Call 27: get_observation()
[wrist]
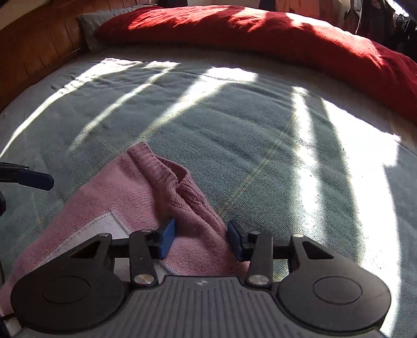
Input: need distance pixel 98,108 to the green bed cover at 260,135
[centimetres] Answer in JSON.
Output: {"answer_cm": 32.5}
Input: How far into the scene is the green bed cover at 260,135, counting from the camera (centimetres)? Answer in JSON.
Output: {"answer_cm": 25.2}
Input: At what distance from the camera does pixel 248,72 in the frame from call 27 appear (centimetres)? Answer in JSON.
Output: {"answer_cm": 39.4}
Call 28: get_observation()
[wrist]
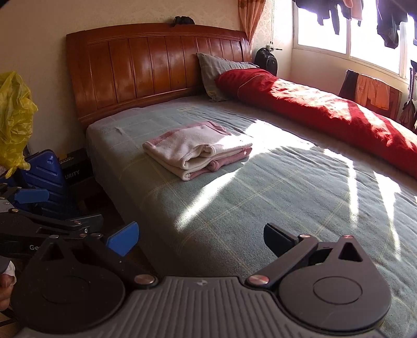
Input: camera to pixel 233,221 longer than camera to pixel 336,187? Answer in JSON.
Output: {"answer": false}
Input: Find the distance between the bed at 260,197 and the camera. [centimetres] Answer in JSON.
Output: {"answer_cm": 39.3}
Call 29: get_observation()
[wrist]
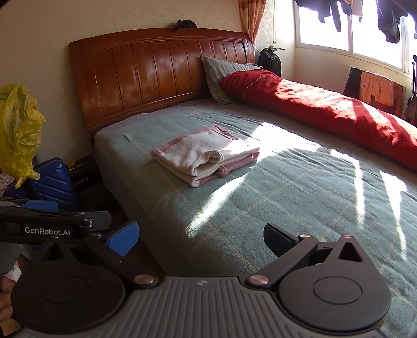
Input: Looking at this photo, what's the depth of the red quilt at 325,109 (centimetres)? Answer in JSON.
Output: {"answer_cm": 70.7}
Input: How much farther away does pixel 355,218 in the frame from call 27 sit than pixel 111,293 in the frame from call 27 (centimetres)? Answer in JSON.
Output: {"answer_cm": 11.8}
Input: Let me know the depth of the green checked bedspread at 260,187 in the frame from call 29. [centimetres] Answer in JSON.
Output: {"answer_cm": 44.0}
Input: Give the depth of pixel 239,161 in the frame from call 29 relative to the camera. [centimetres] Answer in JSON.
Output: {"answer_cm": 50.7}
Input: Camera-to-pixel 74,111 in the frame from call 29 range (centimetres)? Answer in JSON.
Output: {"answer_cm": 89.9}
